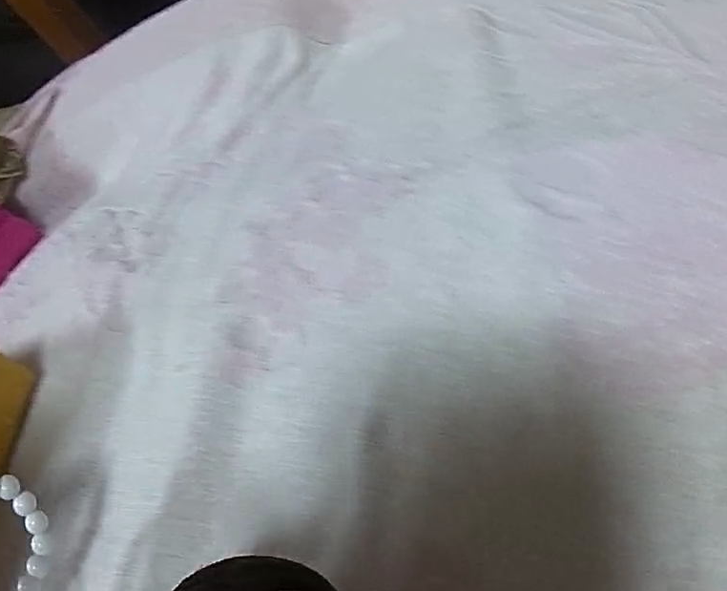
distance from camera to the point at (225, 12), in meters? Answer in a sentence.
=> The camera is separated from the point at (225, 12) by 0.549 meters.
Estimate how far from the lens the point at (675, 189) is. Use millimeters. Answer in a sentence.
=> Along the camera's viewing axis, the point at (675, 189) is 197 millimeters out.
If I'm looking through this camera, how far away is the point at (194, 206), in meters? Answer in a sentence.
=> Seen from the camera, the point at (194, 206) lies at a depth of 0.363 meters.
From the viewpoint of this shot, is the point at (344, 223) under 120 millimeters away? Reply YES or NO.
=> NO
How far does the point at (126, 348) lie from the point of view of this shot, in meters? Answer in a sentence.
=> From where the picture was taken, the point at (126, 348) is about 0.297 meters away.
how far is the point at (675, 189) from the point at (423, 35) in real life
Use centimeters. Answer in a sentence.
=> The vector from the point at (423, 35) to the point at (675, 189) has a length of 26.9 centimeters.
